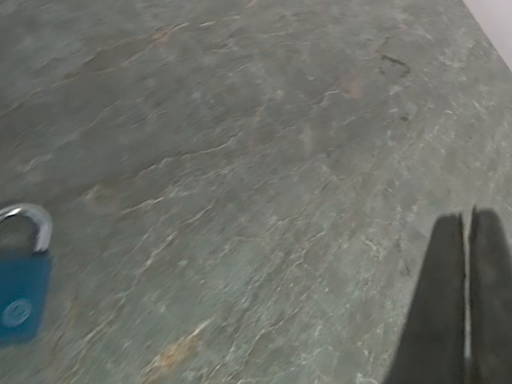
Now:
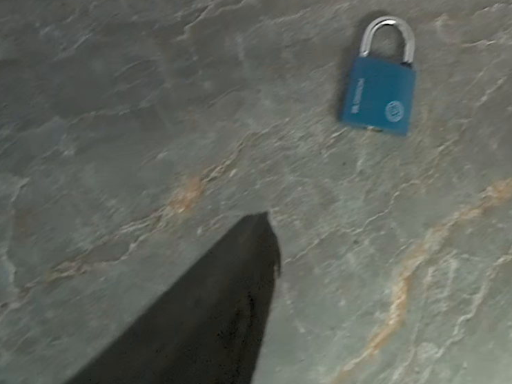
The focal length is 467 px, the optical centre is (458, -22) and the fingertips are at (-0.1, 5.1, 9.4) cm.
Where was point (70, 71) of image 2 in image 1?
out of view
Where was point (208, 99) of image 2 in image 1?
out of view
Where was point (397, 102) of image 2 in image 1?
[21, 300]
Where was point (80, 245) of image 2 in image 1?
out of view
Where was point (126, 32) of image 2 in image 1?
out of view
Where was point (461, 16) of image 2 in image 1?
[119, 182]
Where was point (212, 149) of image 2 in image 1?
out of view
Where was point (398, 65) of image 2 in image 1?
[27, 257]
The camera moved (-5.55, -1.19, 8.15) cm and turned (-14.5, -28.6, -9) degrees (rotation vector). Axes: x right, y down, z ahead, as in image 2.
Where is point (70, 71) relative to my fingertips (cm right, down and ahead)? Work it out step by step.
Same point in image 1: out of view, so can't triangulate
Estimated depth: about 21.6 cm
Right of the camera: about -18.1 cm
Down from the camera: about 4.1 cm
Offset = (right, down, depth) - fingertips = (-18.1, 4.1, 21.6) - (-0.1, 5.1, 9.4) = (-18.0, -1.0, 12.2) cm
Between the fingers? no
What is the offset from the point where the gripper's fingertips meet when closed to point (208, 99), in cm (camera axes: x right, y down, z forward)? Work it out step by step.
Same point in image 1: out of view, so can't triangulate
Estimated depth: about 23.4 cm
Right of the camera: about -12.6 cm
Down from the camera: about 5.7 cm
Offset = (right, down, depth) - fingertips = (-12.6, 5.7, 23.4) - (-0.1, 5.1, 9.4) = (-12.5, 0.6, 14.0) cm
Between the fingers? no
